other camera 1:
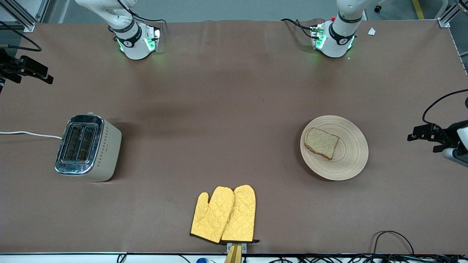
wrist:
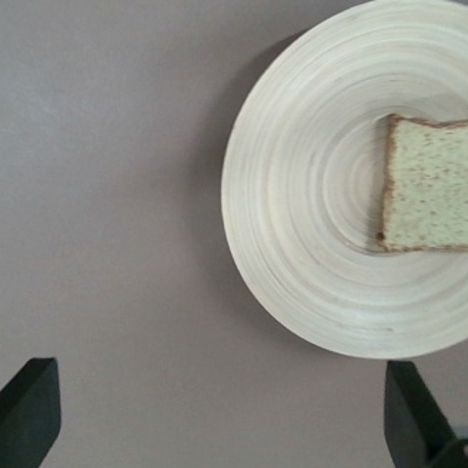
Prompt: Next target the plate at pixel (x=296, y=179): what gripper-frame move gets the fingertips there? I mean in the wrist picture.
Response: 4.2 cm right, 4.0 cm up and 30.6 cm forward, gripper frame.

